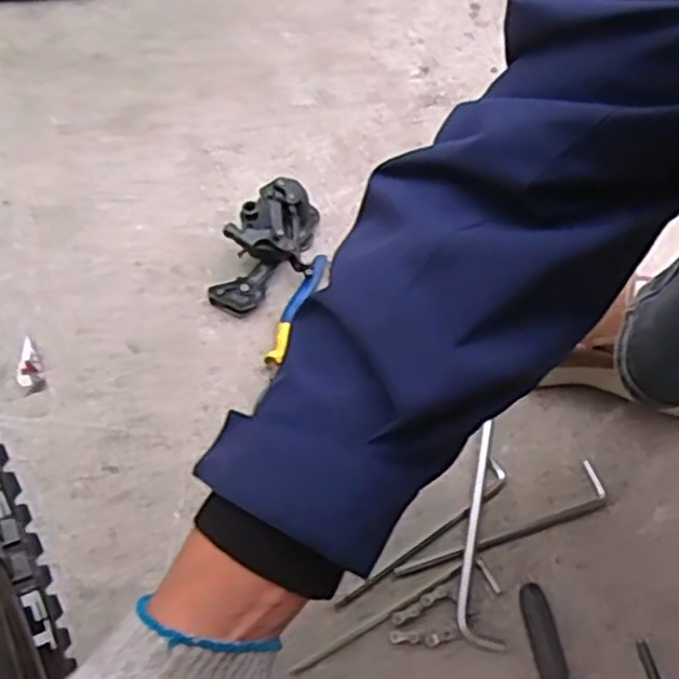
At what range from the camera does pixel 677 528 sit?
1.976ft

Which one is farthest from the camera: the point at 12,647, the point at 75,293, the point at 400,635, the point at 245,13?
the point at 245,13

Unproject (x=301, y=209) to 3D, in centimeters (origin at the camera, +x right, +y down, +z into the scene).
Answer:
(-3.5, -11.9, 69.9)

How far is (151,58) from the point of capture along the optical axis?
34.06 inches

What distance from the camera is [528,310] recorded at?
32.2cm

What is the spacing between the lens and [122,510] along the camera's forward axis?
0.58 metres

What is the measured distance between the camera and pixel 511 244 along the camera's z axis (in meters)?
0.31

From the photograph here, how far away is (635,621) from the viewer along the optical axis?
1.855 feet

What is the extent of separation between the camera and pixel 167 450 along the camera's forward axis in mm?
605

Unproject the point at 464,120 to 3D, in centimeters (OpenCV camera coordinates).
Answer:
(5.4, -9.4, 32.8)

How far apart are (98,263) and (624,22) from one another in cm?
54.8

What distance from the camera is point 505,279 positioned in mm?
312

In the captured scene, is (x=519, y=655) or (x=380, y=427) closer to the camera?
(x=380, y=427)

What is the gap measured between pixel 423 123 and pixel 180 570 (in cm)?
61.9

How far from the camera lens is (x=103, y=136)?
78.3 centimetres

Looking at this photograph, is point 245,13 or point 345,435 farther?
point 245,13

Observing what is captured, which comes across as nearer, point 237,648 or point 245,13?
point 237,648

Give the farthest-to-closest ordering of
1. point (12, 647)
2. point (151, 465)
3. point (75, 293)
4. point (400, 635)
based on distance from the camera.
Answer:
point (75, 293), point (151, 465), point (400, 635), point (12, 647)

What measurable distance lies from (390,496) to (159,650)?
11.3 centimetres

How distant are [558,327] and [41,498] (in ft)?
1.38

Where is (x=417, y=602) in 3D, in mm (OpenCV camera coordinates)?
(57, 191, 555)

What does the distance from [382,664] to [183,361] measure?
28.9cm

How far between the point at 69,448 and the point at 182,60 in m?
0.49
